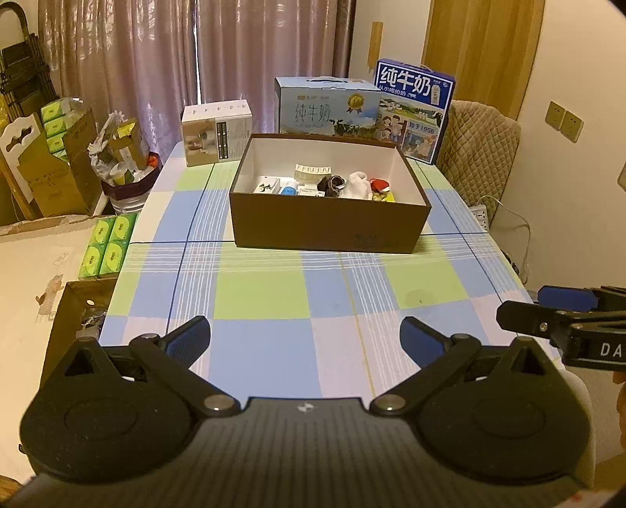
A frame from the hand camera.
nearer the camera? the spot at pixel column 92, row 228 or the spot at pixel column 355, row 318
The spot at pixel column 355, row 318

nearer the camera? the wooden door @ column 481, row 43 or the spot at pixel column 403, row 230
The spot at pixel column 403, row 230

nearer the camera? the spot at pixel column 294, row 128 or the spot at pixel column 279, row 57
The spot at pixel column 294, row 128

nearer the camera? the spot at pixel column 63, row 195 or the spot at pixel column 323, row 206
The spot at pixel column 323, row 206

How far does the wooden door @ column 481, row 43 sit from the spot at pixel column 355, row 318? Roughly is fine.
97 centimeters

